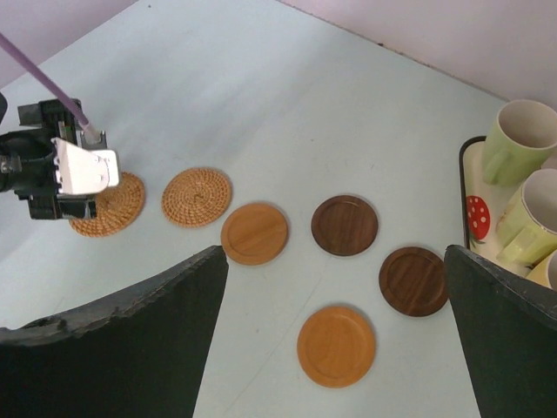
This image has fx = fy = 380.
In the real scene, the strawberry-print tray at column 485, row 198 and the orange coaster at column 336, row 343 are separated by 28.6 centimeters, point to point.
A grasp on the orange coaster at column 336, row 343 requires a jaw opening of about 8.9 centimeters.
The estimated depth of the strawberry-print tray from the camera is 52.5 centimeters.
